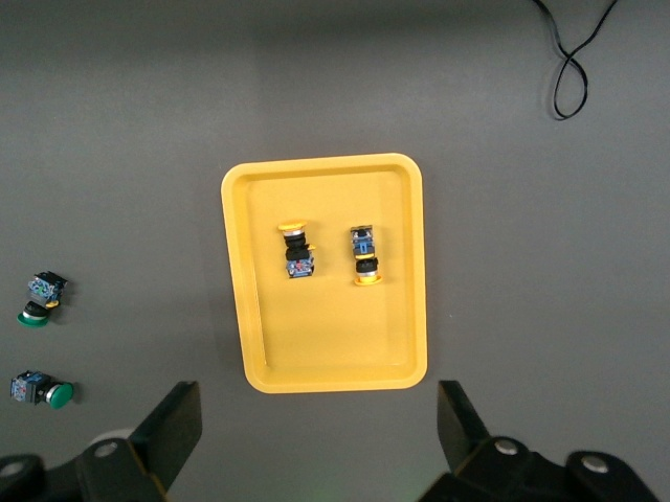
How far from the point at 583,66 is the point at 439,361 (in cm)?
43.9

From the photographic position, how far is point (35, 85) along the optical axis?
1.807 feet

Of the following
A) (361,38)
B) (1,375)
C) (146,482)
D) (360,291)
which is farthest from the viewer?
(1,375)

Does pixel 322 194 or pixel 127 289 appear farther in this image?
pixel 127 289

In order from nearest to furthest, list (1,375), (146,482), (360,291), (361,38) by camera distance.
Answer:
(146,482) → (361,38) → (360,291) → (1,375)

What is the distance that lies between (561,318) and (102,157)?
0.693 meters

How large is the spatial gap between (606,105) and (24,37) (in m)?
0.771

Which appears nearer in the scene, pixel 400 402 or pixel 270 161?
pixel 270 161

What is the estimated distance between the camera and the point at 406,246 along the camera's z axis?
0.564 meters

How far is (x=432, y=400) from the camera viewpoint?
2.021 feet

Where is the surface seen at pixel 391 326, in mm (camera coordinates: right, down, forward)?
(78, 109, 594)

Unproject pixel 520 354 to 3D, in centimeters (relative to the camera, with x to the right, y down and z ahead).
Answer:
(26.9, 14.9, 59.3)

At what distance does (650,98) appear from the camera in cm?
51.1

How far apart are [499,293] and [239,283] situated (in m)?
0.368

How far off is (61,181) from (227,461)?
50.3cm

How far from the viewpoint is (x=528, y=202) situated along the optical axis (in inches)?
21.52

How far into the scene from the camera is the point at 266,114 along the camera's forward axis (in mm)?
542

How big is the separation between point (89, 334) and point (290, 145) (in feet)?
1.406

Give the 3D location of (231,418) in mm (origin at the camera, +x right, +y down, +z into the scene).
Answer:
(-169, 265, 643)

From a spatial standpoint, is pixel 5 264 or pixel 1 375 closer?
pixel 5 264

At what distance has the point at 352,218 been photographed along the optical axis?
1.851 ft

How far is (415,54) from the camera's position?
20.33 inches

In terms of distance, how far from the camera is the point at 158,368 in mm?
631
